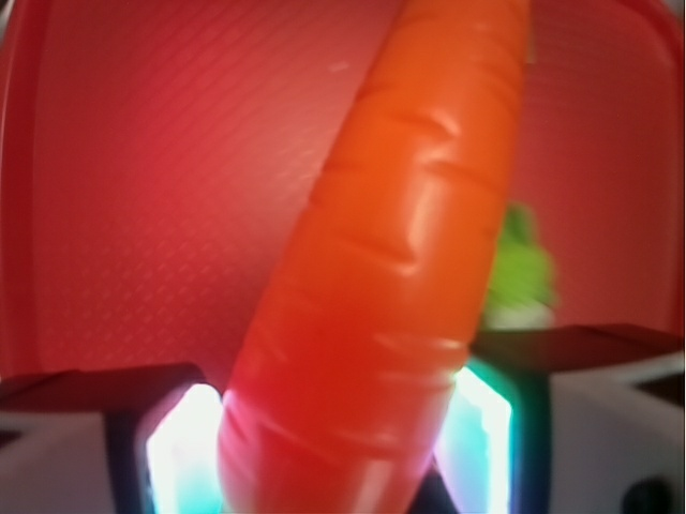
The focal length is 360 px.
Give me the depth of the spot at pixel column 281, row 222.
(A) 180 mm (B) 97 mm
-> A
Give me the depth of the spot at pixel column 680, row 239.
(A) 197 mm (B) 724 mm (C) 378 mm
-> A
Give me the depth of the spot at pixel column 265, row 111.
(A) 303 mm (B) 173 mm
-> B
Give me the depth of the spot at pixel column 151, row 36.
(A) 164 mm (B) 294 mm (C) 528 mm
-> A
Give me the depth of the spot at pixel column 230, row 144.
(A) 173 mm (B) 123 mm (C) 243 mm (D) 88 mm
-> A
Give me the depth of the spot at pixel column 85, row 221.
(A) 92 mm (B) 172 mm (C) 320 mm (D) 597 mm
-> B
